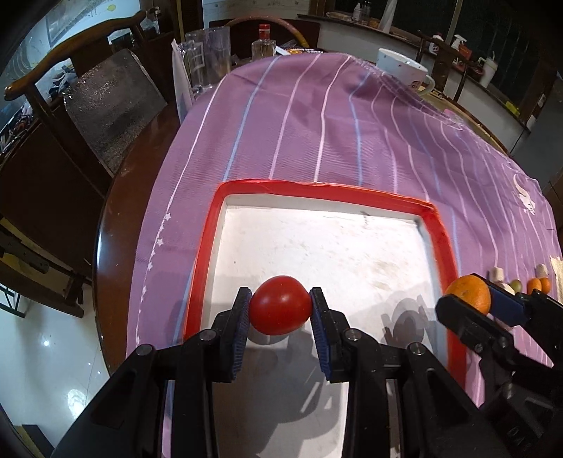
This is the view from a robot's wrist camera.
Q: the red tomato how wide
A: About 33 millimeters, judging by the image.
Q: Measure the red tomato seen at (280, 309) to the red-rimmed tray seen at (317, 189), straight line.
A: I'd say 104 millimeters.
